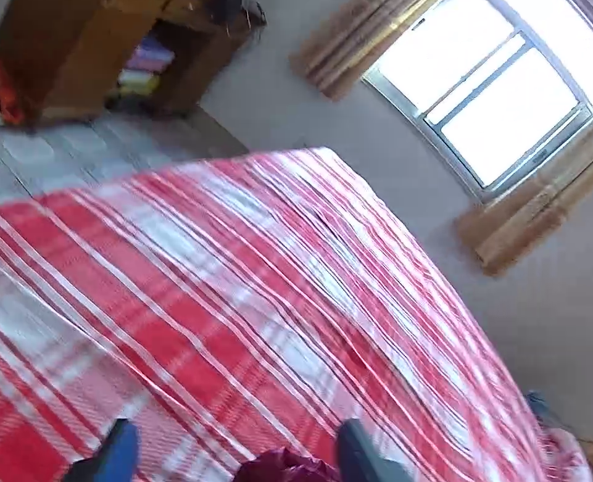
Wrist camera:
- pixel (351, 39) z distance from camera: 193 centimeters.
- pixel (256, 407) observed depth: 29 centimeters.
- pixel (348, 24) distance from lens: 189 centimeters.
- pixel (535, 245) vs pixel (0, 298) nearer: Pixel (0, 298).
